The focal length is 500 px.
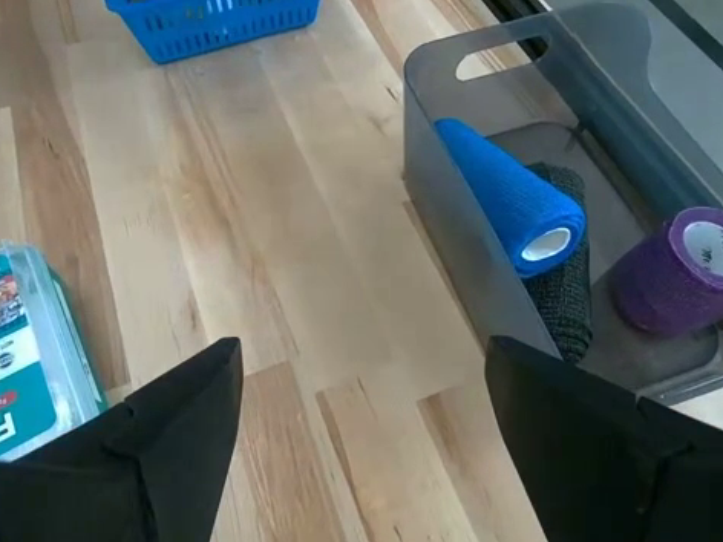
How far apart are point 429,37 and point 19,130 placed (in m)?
0.304

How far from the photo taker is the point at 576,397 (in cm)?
7.9

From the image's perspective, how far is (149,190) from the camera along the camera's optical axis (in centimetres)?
31.1

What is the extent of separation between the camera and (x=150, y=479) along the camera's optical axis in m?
0.060

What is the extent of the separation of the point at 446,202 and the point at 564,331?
8.2cm

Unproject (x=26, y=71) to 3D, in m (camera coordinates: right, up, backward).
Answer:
(-0.251, 0.150, -0.355)

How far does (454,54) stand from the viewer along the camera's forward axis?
0.871 feet

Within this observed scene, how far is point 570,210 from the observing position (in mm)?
222

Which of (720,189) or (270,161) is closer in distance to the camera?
(720,189)

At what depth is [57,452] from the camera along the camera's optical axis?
57 mm

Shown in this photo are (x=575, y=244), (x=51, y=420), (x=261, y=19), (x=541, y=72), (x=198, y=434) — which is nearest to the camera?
(x=198, y=434)

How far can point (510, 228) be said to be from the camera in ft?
0.731

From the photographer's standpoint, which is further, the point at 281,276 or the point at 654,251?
the point at 281,276

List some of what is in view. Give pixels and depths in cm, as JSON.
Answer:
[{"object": "grey bin", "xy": [624, 86], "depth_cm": 29.7}, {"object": "blue roll", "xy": [509, 193], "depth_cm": 23.1}]

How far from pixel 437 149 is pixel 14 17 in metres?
0.377

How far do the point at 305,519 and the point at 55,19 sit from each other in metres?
0.414

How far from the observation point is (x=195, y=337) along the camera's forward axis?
268 millimetres

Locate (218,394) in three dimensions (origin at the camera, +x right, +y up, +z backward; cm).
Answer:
(-2.5, -2.1, -8.5)
